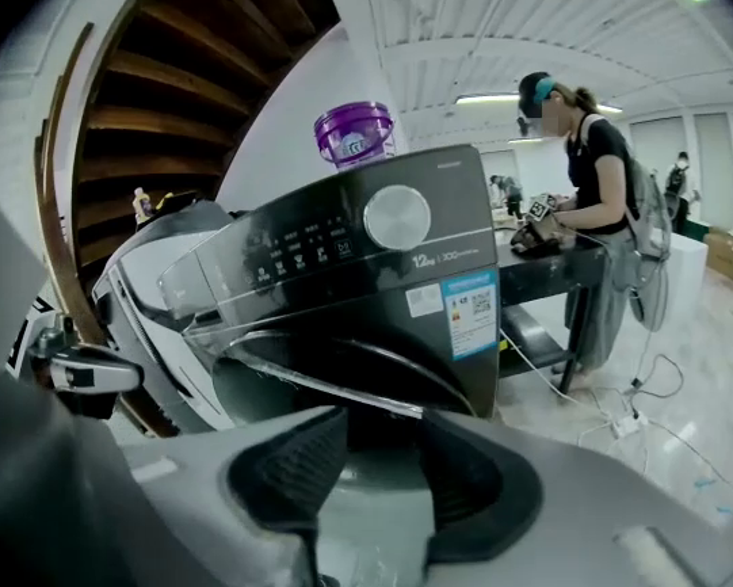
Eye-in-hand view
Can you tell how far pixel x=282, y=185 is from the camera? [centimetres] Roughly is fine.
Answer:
158
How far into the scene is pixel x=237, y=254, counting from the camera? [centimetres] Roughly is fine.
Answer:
24
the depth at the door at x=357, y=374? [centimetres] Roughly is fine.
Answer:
23
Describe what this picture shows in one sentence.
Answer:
A wide-angle view past a gripper's dark jaws shows a dark front-loading washing machine with a purple bucket on top, a wooden staircase on the left, and a person in a cap working at a black table on the right.
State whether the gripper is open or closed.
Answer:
Open, with a gap between the jaws
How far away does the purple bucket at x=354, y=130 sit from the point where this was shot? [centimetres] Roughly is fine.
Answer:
33
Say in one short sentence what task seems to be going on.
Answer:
The gripper is in front of a washing machine, perhaps to open it or do laundry, though the exact task isn't clear.
